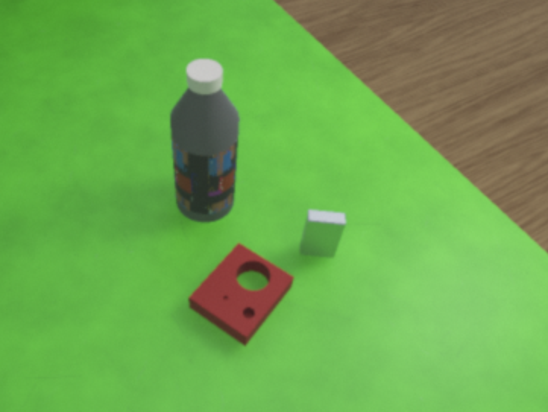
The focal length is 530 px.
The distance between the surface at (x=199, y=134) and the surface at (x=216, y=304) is 154 mm.
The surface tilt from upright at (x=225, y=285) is 90°.
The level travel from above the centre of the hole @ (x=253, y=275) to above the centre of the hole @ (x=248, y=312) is 41 mm.
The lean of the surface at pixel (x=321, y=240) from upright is 0°.
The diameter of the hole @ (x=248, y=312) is 12 mm.
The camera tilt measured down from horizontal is 50°.
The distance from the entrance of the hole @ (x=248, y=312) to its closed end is 13 mm.
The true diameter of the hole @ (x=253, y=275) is 33 mm.
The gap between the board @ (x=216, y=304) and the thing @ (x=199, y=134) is 46 mm.
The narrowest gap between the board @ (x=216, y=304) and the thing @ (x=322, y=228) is 37 mm.
